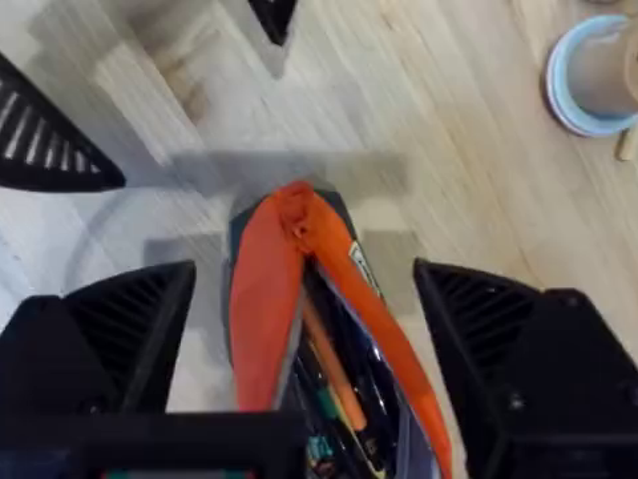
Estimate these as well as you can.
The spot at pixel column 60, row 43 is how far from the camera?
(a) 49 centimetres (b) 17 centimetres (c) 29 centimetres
c
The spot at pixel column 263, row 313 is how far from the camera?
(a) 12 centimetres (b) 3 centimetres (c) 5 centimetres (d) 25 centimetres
d
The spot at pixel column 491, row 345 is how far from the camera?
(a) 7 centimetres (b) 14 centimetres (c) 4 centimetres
b
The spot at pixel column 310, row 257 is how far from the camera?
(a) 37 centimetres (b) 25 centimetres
b
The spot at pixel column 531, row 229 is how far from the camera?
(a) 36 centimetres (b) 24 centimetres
a
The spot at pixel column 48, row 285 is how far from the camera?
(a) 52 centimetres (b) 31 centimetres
b
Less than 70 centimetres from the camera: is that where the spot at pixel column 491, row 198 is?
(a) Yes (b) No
a
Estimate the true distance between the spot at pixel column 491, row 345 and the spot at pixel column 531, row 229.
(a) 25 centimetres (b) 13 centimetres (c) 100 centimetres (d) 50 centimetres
a
